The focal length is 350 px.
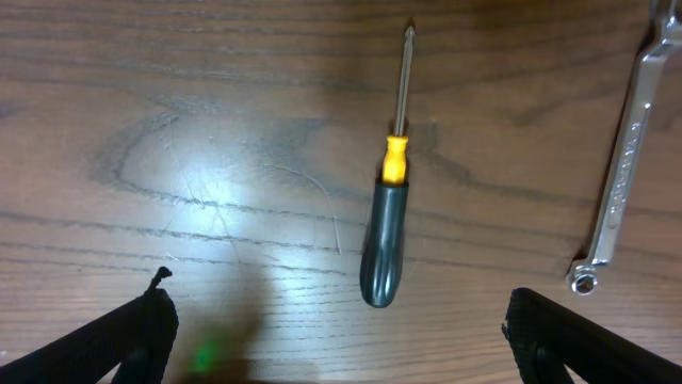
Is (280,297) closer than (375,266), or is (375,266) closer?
(375,266)

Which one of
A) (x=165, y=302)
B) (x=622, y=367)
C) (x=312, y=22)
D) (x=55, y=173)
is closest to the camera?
(x=622, y=367)

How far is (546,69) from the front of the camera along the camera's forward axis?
171mm

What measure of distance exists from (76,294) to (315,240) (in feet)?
0.514

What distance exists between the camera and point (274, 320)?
224mm

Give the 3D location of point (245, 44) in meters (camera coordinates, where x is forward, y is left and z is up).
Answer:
(0.165, 0.044, 0.070)

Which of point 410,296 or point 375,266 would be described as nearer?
point 375,266

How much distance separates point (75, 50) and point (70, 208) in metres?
0.087

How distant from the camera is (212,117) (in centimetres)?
17.8

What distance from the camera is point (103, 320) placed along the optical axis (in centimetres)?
7.3

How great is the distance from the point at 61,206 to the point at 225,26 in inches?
5.47

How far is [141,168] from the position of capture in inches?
7.35

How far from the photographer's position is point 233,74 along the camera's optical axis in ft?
0.558

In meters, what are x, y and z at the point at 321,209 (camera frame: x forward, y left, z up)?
(0.197, 0.009, -0.011)

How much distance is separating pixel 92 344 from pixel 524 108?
19.6 centimetres

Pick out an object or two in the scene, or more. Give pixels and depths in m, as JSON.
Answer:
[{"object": "screwdriver", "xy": [383, 251], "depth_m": 0.185}]

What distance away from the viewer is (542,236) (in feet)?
0.669

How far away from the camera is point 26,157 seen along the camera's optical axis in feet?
0.603
